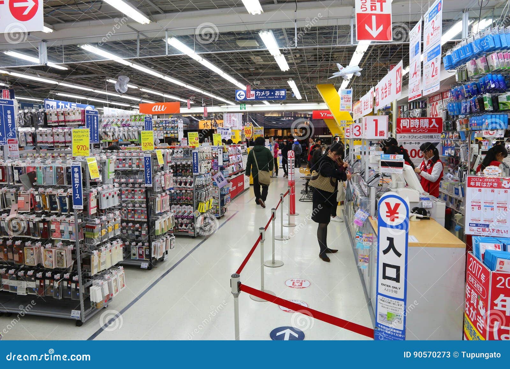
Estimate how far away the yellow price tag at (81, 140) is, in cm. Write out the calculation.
Edges: (80, 128), (81, 156)
Physical span ~ 30.3 cm
Span in the image = sqrt((81 - 80)**2 + (156 - 128)**2) = 28 px
Focal length ~ 340 px
Distance from the camera = focal length * physical span / span in the image = 340 * 30.3 / 28 = 367.9 cm
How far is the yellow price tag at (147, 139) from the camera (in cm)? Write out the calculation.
Edges: (147, 130), (147, 150)
Physical span ~ 31.7 cm
Span in the image = 150 - 130 = 20 px
Distance from the camera = focal length * physical span / span in the image = 340 * 31.7 / 20 = 538.9 cm
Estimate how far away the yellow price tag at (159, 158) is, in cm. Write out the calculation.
Edges: (158, 149), (161, 166)
Physical span ~ 26.2 cm
Span in the image = sqrt((161 - 158)**2 + (166 - 149)**2) = 17 px
Distance from the camera = focal length * physical span / span in the image = 340 * 26.2 / 17 = 524.0 cm
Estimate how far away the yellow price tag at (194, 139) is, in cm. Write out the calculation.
Edges: (193, 131), (193, 147)
Physical span ~ 32.7 cm
Span in the image = 147 - 131 = 16 px
Distance from the camera = focal length * physical span / span in the image = 340 * 32.7 / 16 = 694.9 cm
